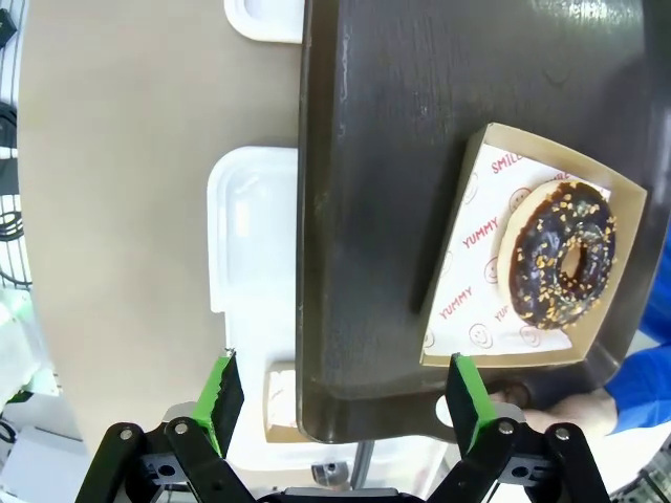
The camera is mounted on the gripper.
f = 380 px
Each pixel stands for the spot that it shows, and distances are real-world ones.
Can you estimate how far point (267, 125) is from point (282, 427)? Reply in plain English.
Straight-line distance, point (282, 427) to point (267, 125): 405 mm.
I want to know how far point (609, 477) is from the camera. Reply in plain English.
The distance from the camera to point (609, 477) comes out to 986 mm.
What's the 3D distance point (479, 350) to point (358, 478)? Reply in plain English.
Going straight from point (479, 350) to point (358, 478) covers 188 mm.
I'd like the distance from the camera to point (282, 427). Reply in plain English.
The camera sees point (282, 427) at a depth of 509 mm.
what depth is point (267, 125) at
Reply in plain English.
By my estimate, point (267, 125) is 369 mm from the camera.
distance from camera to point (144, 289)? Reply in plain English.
Point (144, 289) lies at roughly 409 mm from the camera.
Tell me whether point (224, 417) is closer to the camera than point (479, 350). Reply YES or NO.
YES.
